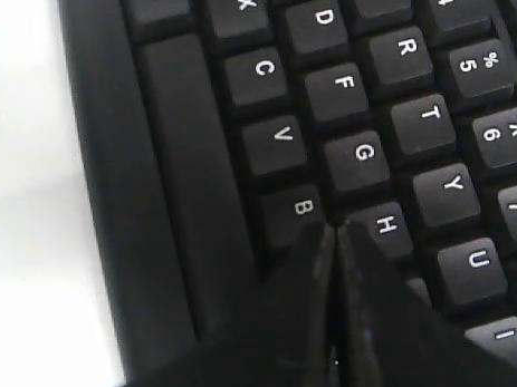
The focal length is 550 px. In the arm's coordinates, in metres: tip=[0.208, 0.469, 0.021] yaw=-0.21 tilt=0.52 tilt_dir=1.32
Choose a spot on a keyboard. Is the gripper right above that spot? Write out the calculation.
Keyboard: at (341, 83)
Going straight down, the gripper lands at: (333, 287)
Error right in the image ~ 0.002 m
Error up in the image ~ 0.050 m
Image right, in the arm's axes = (cos(yaw), sin(yaw)) = (cos(-0.21), sin(-0.21)) = (0.978, -0.208)
Image up, in the arm's axes = (-sin(yaw), cos(yaw)) = (0.208, 0.978)
Move = error right * image right + error up * image up = 0.002 * (0.978, -0.208) + 0.050 * (0.208, 0.978) = (0.012, 0.048) m
Target = tip + move = (0.208, 0.469) + (0.012, 0.048) = (0.220, 0.517) m
Length of the move = sqrt(0.012**2 + 0.048**2) = 0.049 m
Lined up (within 0.02 m)? 0.049 >= 0.02, so no
